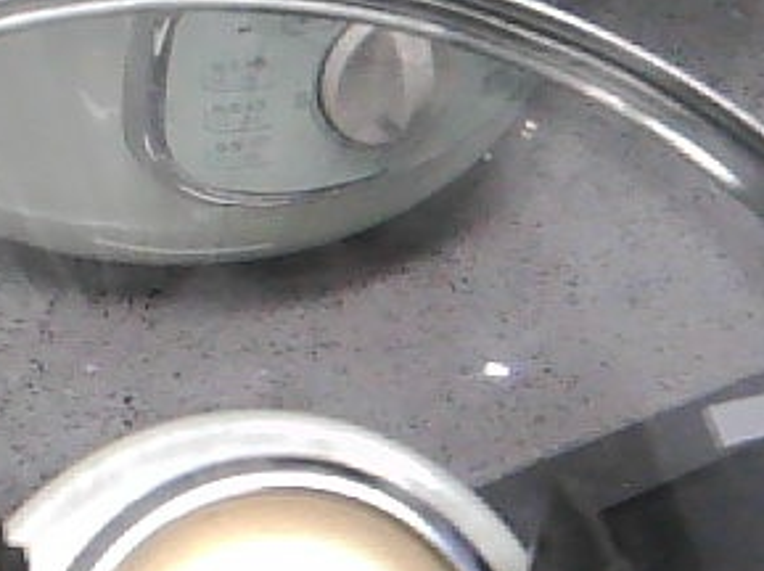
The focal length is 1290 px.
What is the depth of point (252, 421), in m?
0.13
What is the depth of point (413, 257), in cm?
40.0
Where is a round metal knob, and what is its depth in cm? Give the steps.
Pixel: (376, 70)
Edges: (320, 73), (426, 100)
Apparent size = √((426 - 320)² + (100 - 73)²) = 109 px
Actual size ≈ 2.8 cm
Depth = focal length × actual size / apparent size = 1290 × 2.8 / 109 = 33.1 cm
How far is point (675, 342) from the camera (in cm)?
38.3
